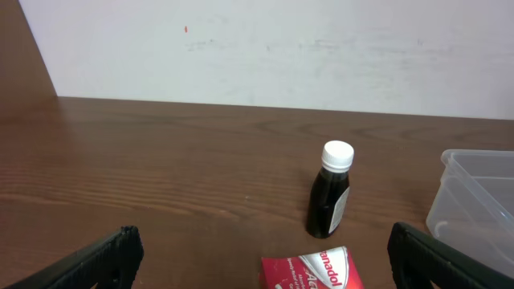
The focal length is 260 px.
How much more forward travel do the fingers need to be level with the red packet (millimeters)?
Answer: approx. 86 mm
Which way should I jog the tool to line it up with the white cap, left or right?
Answer: right
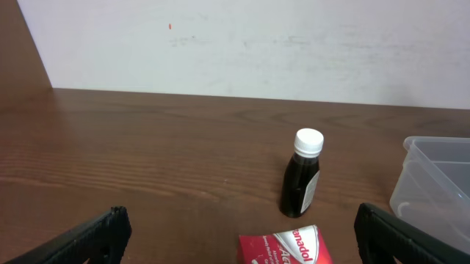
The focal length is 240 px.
How much more forward travel do the fingers need to be level with the bottle (millimeters)?
Answer: approx. 151 mm
Which way should I jog the tool to line it up with the red packet, left or right?
Answer: right
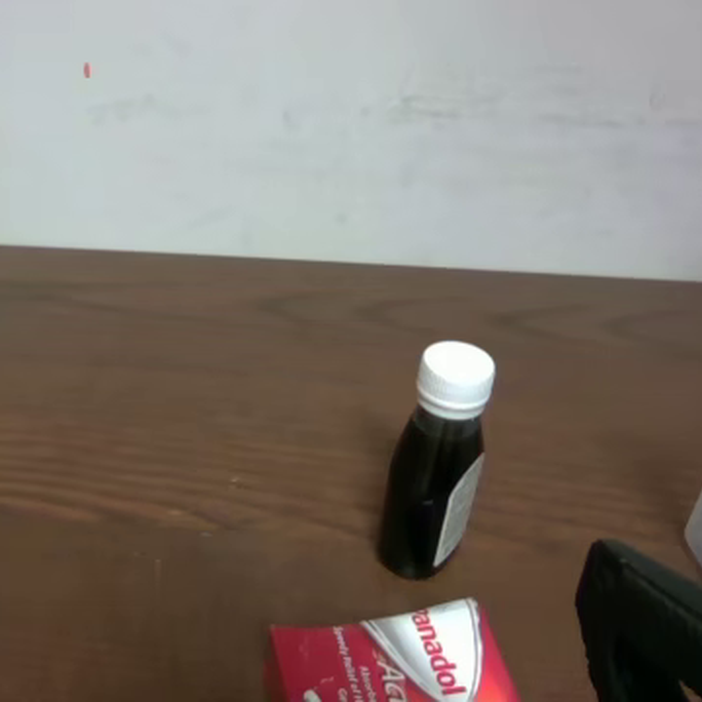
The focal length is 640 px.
How much more forward travel do the fingers need to be level with the white cap (millimeters)?
Answer: approx. 157 mm
Which way should I jog the tool to line it up with the bottle, left or right?
Answer: right
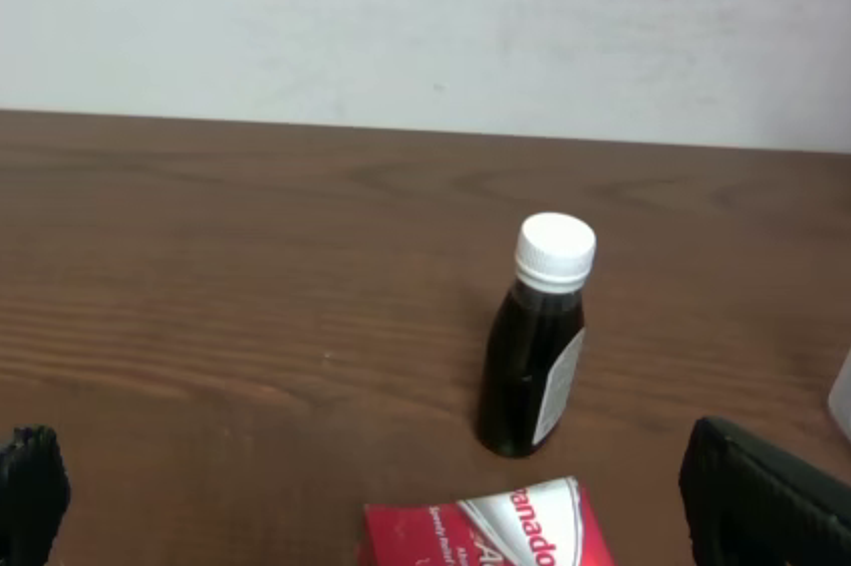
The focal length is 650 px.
How much more forward travel do the fingers need to be level with the bottle (millimeters)?
Answer: approx. 151 mm
Which way should I jog the tool to line it up with the bottle, left or right?
Answer: right
